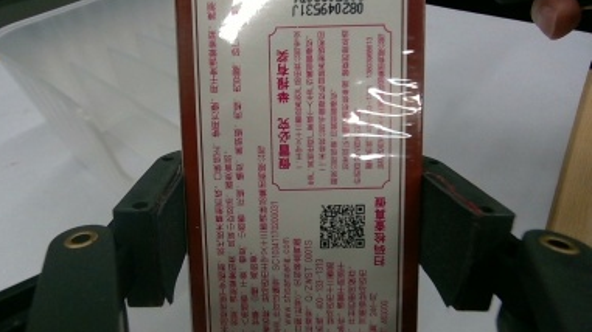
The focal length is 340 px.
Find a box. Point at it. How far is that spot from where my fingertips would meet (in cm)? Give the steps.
Where the fingertips would meet: at (291, 177), depth ≈ 11.4 cm
Box: at (300, 39), depth ≈ 7.2 cm
Ahead = object depth - fingertip depth = 7.2 - 11.4 = -4.2 cm
Right of the fingertips ≈ -0.1 cm
Down from the fingertips ≈ -3.2 cm
Straight-line distance = sqrt(ahead^2 + right^2 + down^2) = sqrt((-4.2)^2 + (-0.1)^2 + (-3.2)^2) = 5.3 cm
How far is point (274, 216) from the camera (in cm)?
7.6
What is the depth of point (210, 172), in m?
0.08
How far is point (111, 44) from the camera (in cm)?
24.9
